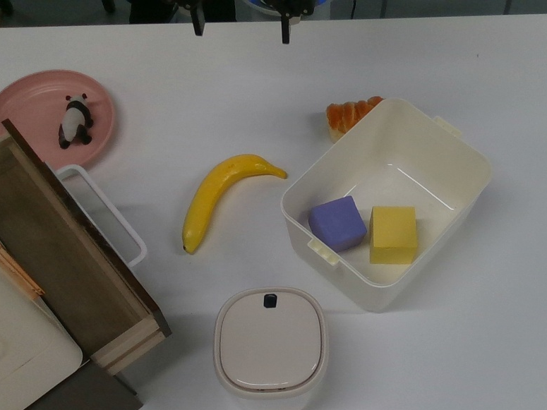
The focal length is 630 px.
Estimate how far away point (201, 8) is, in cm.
65.7
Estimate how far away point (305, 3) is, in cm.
61.6
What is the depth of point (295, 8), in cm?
63.0
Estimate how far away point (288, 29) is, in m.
0.656
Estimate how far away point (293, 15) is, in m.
0.638
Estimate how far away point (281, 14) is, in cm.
63.1
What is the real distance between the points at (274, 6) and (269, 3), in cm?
1.0
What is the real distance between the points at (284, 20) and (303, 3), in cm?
3.3
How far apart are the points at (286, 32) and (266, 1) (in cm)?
4.9
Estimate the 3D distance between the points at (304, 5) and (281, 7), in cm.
2.4
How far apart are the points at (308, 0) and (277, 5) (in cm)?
3.3
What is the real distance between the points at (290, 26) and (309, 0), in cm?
4.6
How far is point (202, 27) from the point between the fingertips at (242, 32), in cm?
4.2
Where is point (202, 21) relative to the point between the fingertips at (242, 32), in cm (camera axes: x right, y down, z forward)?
-4.2, -1.0, -0.3
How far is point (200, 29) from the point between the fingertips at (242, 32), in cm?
4.4
